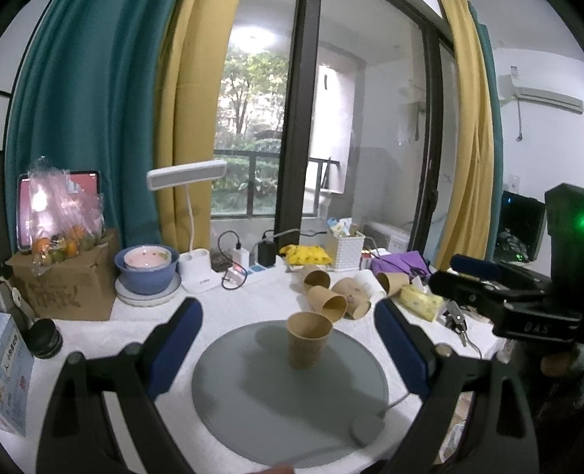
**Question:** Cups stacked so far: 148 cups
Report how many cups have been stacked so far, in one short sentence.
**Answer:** So far, 148 cups have been stacked.

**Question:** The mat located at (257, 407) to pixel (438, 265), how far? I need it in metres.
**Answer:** 1.291 meters

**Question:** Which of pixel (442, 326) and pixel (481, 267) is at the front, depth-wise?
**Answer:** pixel (481, 267)

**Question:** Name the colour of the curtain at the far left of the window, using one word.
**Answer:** Teal

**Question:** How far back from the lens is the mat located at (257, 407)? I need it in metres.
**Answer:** 0.270 meters

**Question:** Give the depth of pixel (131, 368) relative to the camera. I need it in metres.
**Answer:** 0.057 meters

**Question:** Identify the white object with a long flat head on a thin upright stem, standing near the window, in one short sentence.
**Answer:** It is a desk lamp.

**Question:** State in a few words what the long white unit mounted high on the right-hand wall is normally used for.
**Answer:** Cooling or heating the room

